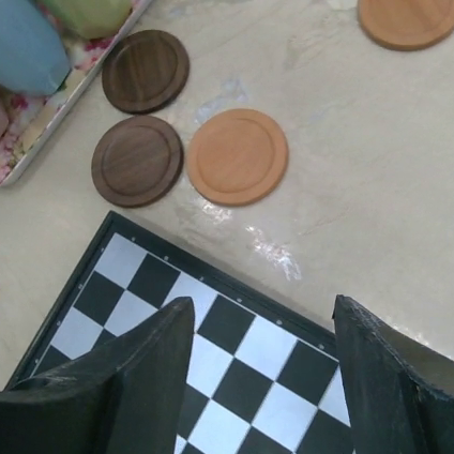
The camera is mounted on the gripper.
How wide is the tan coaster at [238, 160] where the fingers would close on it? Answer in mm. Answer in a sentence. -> Side to side, the width of the tan coaster at [238, 160] is about 88 mm.
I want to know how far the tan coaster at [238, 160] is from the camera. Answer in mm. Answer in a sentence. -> The distance between the lens and the tan coaster at [238, 160] is 366 mm.
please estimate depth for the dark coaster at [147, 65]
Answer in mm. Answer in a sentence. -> Relative to the camera, the dark coaster at [147, 65] sits at a depth of 405 mm.
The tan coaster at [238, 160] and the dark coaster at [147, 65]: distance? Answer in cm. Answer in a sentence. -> The distance of the tan coaster at [238, 160] from the dark coaster at [147, 65] is about 14.1 cm.
